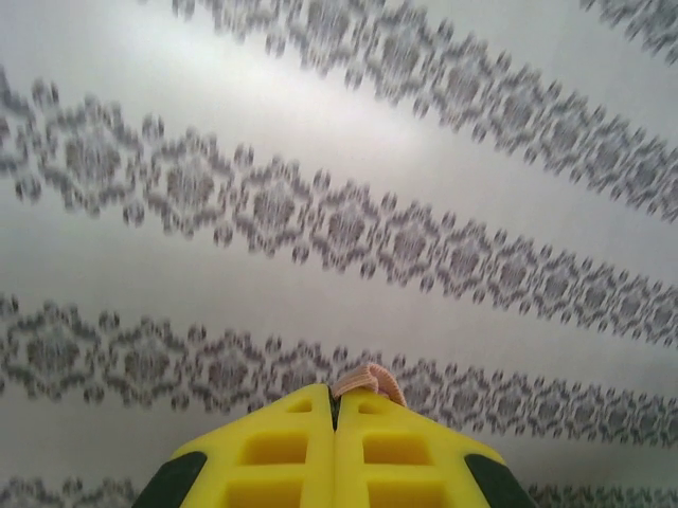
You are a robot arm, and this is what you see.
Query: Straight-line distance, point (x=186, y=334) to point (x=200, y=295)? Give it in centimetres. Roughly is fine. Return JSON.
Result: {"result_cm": 3}
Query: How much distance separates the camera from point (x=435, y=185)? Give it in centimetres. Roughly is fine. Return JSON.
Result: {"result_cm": 35}
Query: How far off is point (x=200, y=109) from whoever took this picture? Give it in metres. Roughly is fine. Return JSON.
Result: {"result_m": 0.27}
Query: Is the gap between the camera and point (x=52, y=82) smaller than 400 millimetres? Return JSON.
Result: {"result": true}
